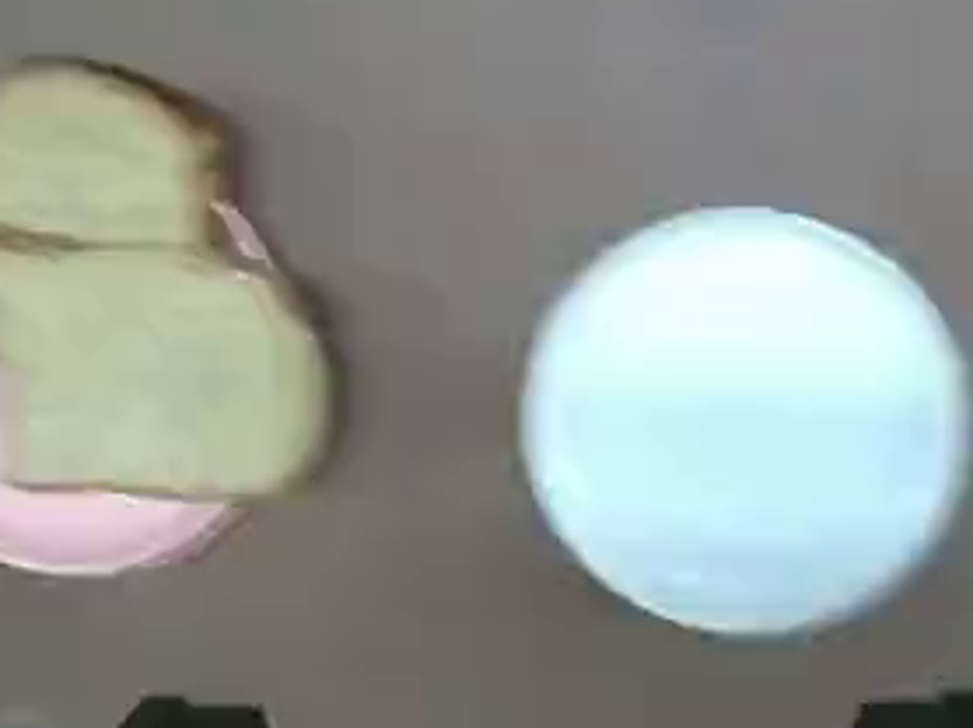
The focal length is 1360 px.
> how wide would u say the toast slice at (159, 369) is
approx. 0.141 m
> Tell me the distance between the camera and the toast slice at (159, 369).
approx. 0.564 m
